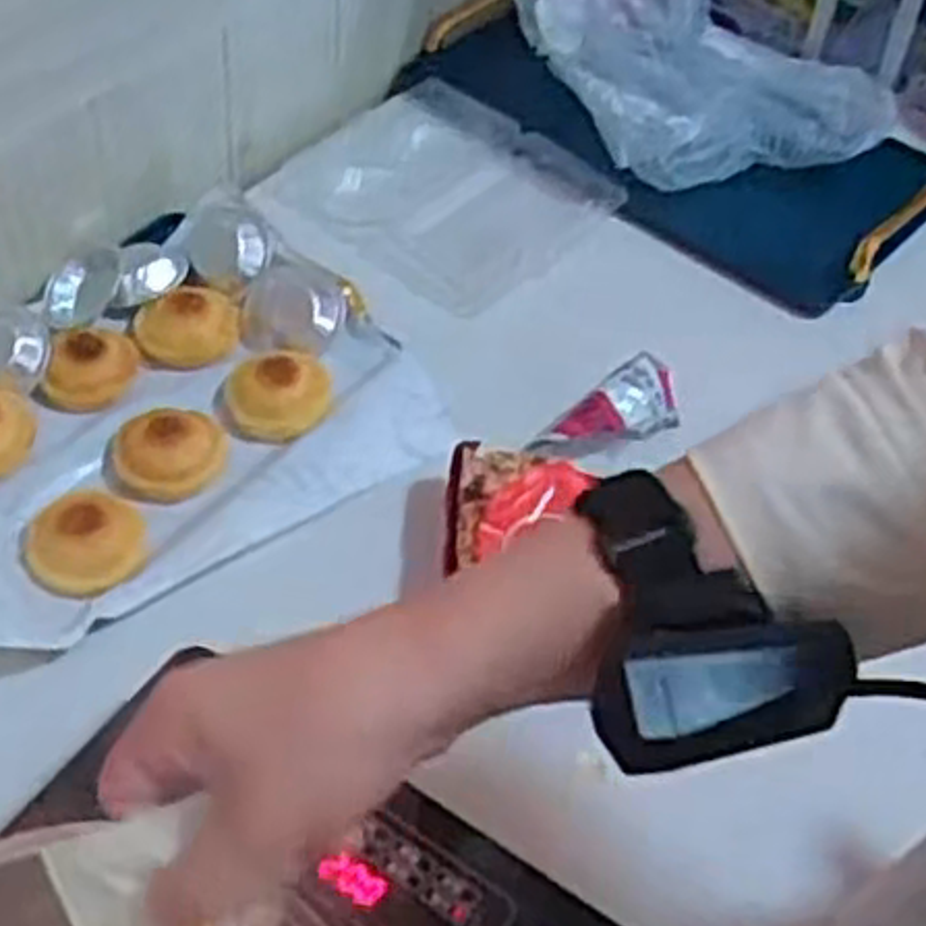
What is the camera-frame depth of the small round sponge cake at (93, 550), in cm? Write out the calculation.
Edge pixels: (22, 543), (148, 543)
Physical size parallel to the image plane ≈ 7.0 cm
Size in the image = 148 - 22 = 126 px
Focal length ≈ 1350 px
Depth = focal length · physical size / size in the image = 1350 · 7.0 / 126 = 75.0 cm
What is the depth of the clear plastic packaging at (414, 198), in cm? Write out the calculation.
Edge pixels: (250, 191), (621, 201)
Physical size parallel to the image plane ≈ 27.7 cm
Size in the image = √((621 - 250)² + (201 - 191)²) = 371 px
Depth = focal length · physical size / size in the image = 1350 · 27.7 / 371 = 100.8 cm
